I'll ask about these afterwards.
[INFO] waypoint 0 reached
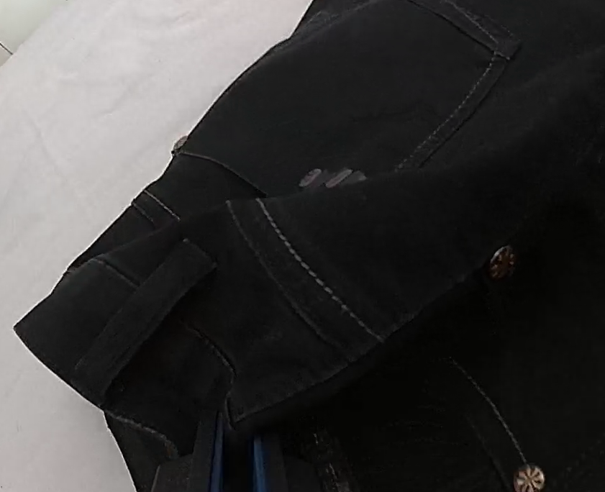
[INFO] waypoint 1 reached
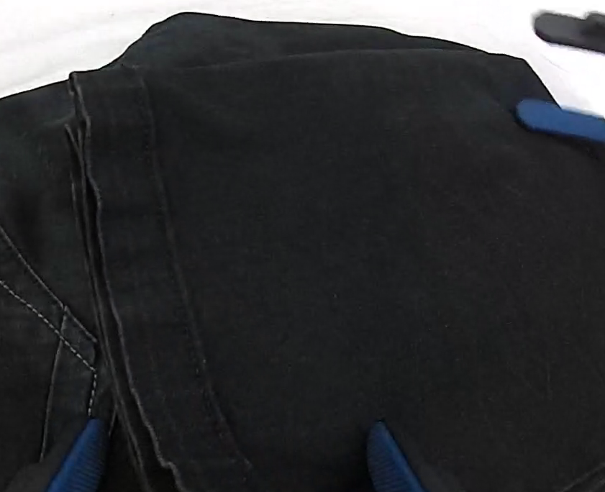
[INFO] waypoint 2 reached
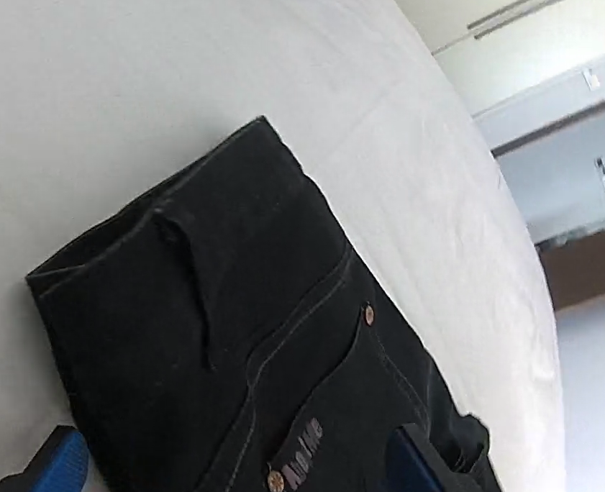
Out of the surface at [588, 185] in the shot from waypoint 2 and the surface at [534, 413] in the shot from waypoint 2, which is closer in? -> The surface at [534, 413] in the shot from waypoint 2.
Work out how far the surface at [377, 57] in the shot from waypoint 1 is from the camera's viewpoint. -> 19.4 cm.
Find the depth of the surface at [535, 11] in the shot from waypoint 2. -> 197.8 cm.
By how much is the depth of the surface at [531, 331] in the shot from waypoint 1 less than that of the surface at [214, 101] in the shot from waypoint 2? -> 9.5 cm.
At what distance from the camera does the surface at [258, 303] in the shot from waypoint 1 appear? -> 12.8 cm.
